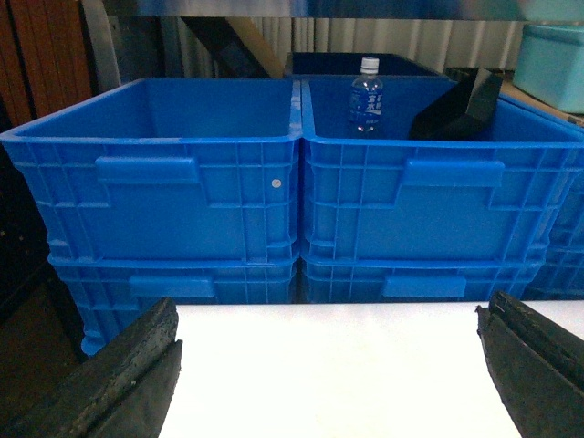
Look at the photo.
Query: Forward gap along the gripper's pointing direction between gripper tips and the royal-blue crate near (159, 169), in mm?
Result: 273 mm
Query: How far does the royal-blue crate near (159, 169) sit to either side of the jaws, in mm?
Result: 148 mm left
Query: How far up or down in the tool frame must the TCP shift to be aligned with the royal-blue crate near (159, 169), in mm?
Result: 66 mm down
